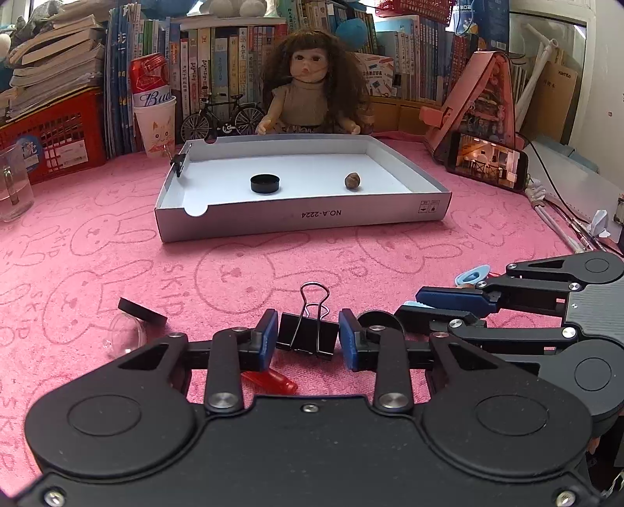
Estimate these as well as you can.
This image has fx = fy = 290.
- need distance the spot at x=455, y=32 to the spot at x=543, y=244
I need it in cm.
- 62.0cm
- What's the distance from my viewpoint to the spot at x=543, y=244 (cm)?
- 29.1cm
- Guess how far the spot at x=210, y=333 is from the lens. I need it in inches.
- 6.7in
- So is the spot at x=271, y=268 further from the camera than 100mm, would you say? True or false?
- true
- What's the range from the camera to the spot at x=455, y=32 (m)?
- 0.543m
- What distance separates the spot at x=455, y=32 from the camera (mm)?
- 572mm
